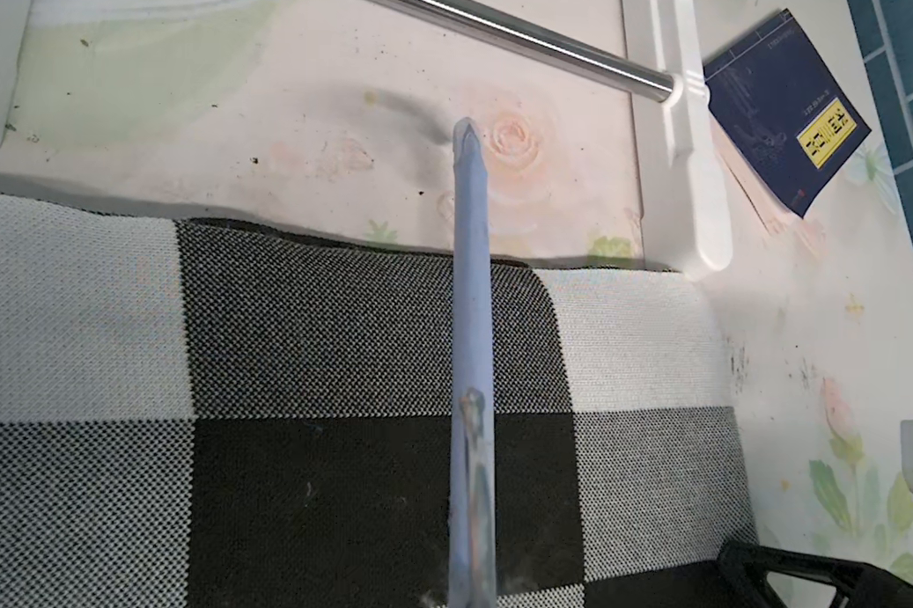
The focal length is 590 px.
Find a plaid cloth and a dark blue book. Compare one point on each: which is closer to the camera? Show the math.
Plaid cloth: at (54, 456), depth ≈ 19.9 cm
Dark blue book: at (781, 107), depth ≈ 49.2 cm
Comparison: 19.9 < 49.2
Closer: plaid cloth
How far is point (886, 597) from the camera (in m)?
0.248
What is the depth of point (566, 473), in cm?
28.9
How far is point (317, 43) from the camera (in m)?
0.309
